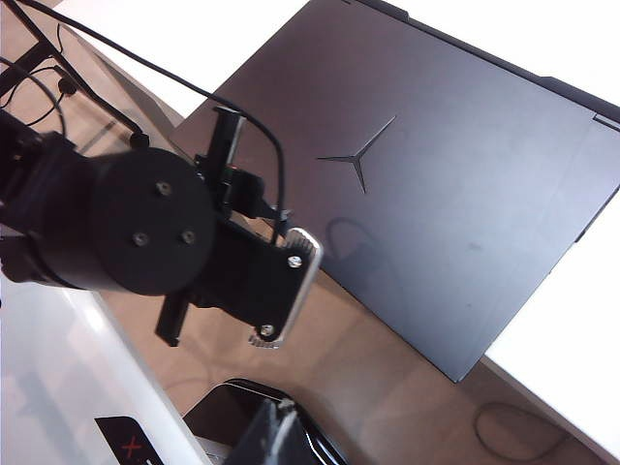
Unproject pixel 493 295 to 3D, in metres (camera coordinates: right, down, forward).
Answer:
(0.128, 0.047, 0.318)

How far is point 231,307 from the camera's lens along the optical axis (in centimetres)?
27.2

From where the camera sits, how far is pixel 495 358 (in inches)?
12.44

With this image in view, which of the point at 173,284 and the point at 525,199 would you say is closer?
the point at 173,284

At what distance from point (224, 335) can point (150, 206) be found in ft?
3.377

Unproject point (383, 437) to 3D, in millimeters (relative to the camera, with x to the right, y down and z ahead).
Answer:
(150, 458, 982)

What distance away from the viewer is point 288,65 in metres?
0.453

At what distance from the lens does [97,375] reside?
1.230ft

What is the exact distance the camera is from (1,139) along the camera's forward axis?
0.646ft

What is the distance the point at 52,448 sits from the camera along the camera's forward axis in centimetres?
35.5

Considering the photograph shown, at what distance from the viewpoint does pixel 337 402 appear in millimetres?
1031

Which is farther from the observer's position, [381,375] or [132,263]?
[381,375]

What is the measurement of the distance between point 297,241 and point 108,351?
0.740ft

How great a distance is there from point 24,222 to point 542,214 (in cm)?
32.7

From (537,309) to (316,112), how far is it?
0.254 m

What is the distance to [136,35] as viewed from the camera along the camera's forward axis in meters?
0.550

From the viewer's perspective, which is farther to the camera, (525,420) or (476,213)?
(525,420)

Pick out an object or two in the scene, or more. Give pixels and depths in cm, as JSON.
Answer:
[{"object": "small angular Y-shaped emblem", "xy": [357, 158], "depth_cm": 39.0}, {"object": "lid", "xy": [456, 184], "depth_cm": 35.9}]
